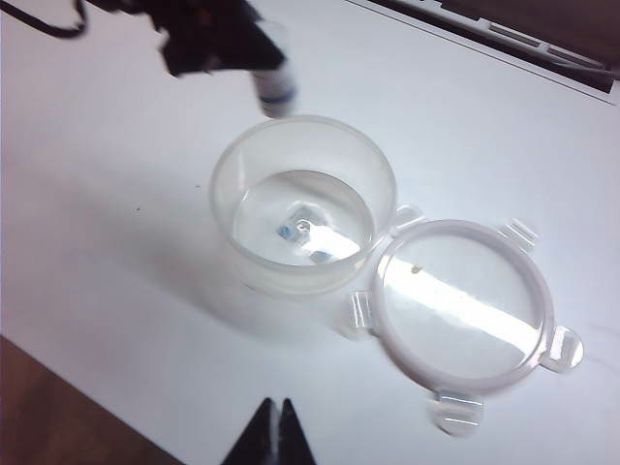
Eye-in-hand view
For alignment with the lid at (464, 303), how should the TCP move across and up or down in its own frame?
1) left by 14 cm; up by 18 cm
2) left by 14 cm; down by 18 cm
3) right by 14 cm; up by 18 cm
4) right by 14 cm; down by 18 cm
4) right by 14 cm; down by 18 cm

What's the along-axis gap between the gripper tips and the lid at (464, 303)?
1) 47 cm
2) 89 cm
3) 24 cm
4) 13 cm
3) 24 cm

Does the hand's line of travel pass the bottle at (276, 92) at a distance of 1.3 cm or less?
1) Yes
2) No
2) No

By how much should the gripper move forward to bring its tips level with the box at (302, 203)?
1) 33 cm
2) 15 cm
1) 33 cm

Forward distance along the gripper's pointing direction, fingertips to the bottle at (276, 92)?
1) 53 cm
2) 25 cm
2) 25 cm

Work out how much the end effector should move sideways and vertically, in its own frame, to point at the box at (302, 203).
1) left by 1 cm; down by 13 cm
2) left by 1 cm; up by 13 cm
1) left by 1 cm; down by 13 cm

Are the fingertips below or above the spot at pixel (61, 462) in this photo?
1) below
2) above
2) above

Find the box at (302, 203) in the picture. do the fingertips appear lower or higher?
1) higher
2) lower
2) lower

